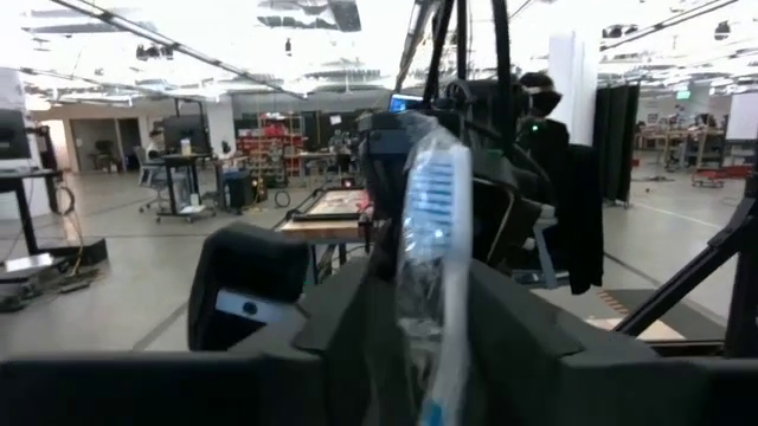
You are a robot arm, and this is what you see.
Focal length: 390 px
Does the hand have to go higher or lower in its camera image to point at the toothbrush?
Up

